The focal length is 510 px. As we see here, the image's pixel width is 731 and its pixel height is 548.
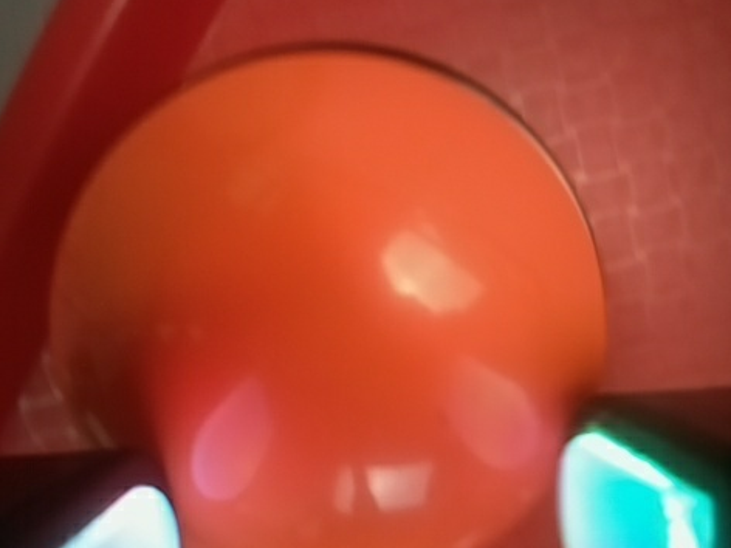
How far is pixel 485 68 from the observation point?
0.310ft

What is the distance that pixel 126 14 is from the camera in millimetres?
77

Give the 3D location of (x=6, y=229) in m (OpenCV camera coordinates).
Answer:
(-0.055, -0.007, 0.076)

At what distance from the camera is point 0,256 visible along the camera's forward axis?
7.7cm

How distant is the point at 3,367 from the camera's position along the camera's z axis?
0.089 metres

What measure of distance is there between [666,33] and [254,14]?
0.078 meters

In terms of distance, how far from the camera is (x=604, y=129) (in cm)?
9.6

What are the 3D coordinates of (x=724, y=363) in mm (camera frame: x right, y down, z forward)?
(73, 18, 99)

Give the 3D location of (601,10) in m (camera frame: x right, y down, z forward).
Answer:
(0.044, -0.050, 0.094)

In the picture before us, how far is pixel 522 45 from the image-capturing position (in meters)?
0.094

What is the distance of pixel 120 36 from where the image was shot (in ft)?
0.256

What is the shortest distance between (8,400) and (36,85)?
58 millimetres

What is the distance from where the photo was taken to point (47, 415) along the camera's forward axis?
97 mm

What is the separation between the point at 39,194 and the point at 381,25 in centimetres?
6.5

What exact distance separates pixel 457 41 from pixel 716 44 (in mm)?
51

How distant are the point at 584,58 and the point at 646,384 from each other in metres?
0.065

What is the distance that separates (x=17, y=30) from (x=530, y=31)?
3.93 inches

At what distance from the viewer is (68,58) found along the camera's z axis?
0.074 metres
